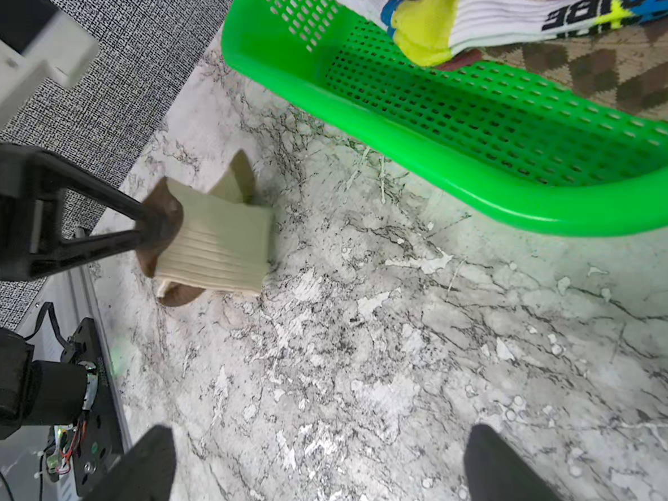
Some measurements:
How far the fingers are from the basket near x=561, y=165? From the end effector fingertips to the basket near x=561, y=165 it is 21.5 cm.
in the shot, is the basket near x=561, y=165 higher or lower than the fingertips In the shot, the basket near x=561, y=165 appears higher than the fingertips.
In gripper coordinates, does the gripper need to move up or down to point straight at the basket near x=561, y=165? For pointing at the basket near x=561, y=165, the required vertical shift in the gripper's frame is up.
